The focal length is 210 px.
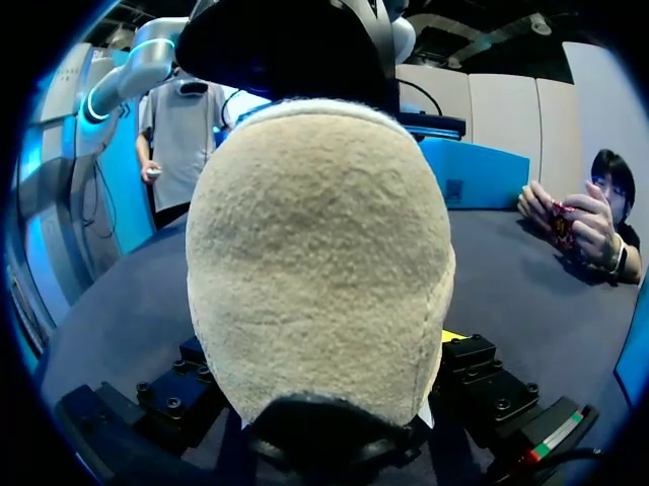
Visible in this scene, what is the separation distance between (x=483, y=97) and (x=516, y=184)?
2.033 meters

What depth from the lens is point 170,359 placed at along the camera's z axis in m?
0.103

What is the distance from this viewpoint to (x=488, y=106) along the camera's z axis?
139.3cm

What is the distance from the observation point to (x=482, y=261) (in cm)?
20.5

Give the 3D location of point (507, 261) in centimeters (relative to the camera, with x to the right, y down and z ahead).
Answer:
(20.3, 1.5, 19.8)

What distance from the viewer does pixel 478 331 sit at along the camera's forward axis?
0.398 feet

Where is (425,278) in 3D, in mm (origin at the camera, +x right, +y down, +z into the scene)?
(22, 7, 50)

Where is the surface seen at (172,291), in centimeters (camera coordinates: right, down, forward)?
(-18.2, 4.6, 17.9)

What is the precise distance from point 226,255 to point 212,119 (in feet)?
3.440

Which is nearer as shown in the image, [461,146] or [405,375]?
[405,375]

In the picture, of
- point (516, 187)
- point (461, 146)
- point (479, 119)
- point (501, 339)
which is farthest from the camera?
point (479, 119)

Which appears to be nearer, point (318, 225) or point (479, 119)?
point (318, 225)

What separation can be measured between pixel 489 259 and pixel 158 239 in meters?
0.573

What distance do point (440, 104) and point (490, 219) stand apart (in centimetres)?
208.6

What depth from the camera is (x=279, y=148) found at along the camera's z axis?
43 mm

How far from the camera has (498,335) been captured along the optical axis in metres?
0.113

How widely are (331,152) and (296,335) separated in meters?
0.041

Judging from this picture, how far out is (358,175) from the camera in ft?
0.143

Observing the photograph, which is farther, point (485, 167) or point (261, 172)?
point (485, 167)

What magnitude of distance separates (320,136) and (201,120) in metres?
1.018

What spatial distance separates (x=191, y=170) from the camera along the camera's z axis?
0.716 m

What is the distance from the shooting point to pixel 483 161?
34.4 cm

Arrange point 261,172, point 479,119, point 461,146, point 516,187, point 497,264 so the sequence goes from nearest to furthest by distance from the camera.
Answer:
1. point 261,172
2. point 497,264
3. point 461,146
4. point 516,187
5. point 479,119
